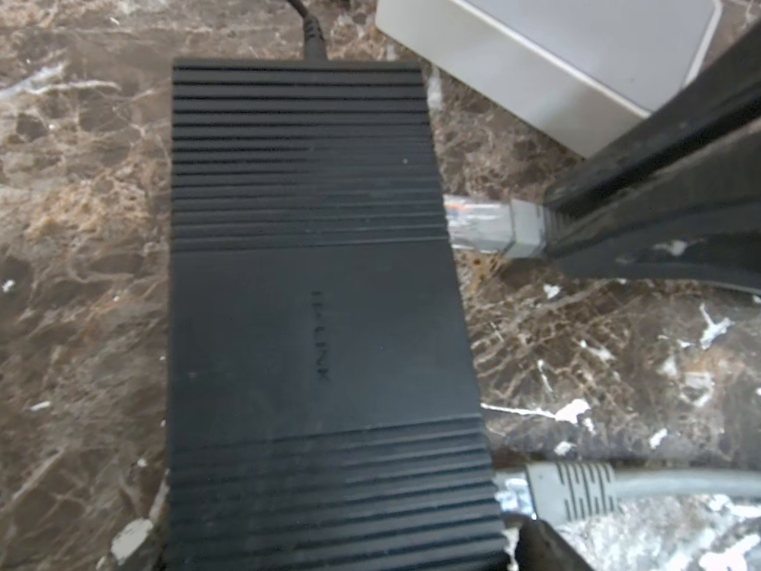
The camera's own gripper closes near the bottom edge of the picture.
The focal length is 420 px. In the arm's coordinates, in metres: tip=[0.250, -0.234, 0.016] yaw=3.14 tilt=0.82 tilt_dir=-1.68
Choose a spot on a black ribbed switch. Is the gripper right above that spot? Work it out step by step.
Black ribbed switch: at (314, 321)
Going straight down, the gripper lands at: (346, 551)
Gap right in the image ≈ -0.009 m
Gap up in the image ≈ 0.043 m
Image right, in the arm's axes = (cos(yaw), sin(yaw)) = (cos(3.14), sin(3.14)) = (-1.000, 0.002)
Image up, in the arm's axes = (-sin(yaw), cos(yaw)) = (-0.002, -1.000)
Move = gap right * image right + gap up * image up = -0.009 * (-1.000, 0.002) + 0.043 * (-0.002, -1.000) = (0.009, -0.043) m
New position = tip + move = (0.250, -0.234) + (0.009, -0.043) = (0.259, -0.277) m
Length of the move = sqrt(0.009^2 + (-0.043)^2) = 0.044 m
Lined up (within 0.02 m)? 0.044 >= 0.02, so no
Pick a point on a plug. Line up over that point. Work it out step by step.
Plug: at (471, 224)
Going straight down, the gripper lands at: (346, 551)
Gap right in the image ≈ 0.034 m
Gap up in the image ≈ 0.074 m
Image right, in the arm's axes = (cos(yaw), sin(yaw)) = (cos(3.14), sin(3.14)) = (-1.000, 0.002)
Image up, in the arm's axes = (-sin(yaw), cos(yaw)) = (-0.002, -1.000)
Move = gap right * image right + gap up * image up = 0.034 * (-1.000, 0.002) + 0.074 * (-0.002, -1.000) = (-0.034, -0.074) m
New position = tip + move = (0.250, -0.234) + (-0.034, -0.074) = (0.216, -0.308) m
Length of the move = sqrt((-0.034)^2 + (-0.074)^2) = 0.081 m
Already lined up (within 0.02 m)? 0.081 >= 0.02, so no
